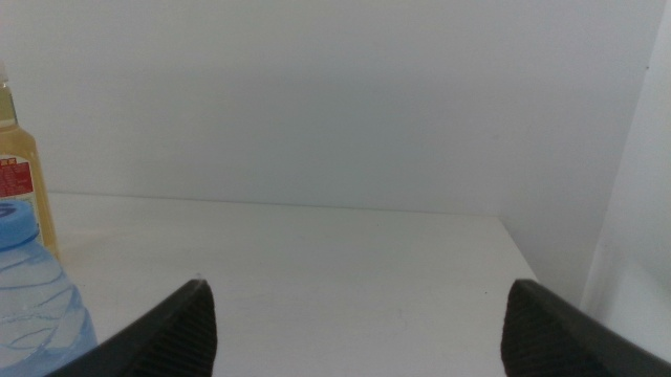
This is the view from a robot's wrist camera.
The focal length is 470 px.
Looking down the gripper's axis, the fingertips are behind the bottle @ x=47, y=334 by 9.3 centimetres.
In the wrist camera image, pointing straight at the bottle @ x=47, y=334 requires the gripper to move down.
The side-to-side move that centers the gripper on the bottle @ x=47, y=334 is 14.8 centimetres to the left.
